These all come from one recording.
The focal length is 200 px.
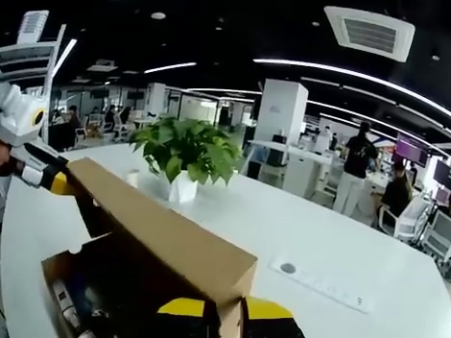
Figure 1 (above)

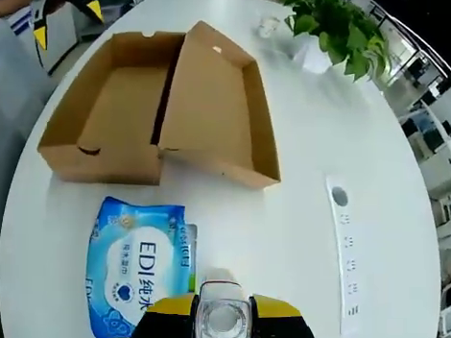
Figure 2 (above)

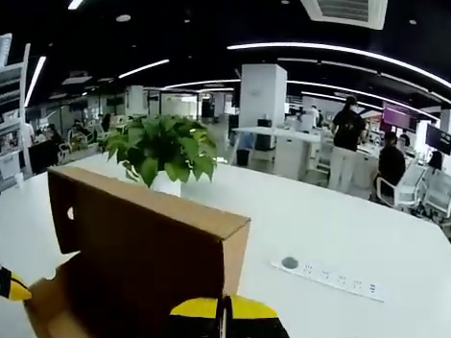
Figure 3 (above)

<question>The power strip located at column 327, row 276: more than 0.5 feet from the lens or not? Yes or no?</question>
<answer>Yes</answer>
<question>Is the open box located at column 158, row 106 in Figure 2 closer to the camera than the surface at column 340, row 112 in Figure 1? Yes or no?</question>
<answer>Yes</answer>
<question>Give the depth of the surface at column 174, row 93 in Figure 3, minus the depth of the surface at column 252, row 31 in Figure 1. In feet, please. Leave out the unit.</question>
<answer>10.1</answer>
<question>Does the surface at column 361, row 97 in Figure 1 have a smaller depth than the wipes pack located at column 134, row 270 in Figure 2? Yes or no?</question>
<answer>No</answer>
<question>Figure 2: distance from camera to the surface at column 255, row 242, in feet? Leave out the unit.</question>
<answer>0.8</answer>
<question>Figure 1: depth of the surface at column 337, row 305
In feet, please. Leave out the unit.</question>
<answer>1.1</answer>
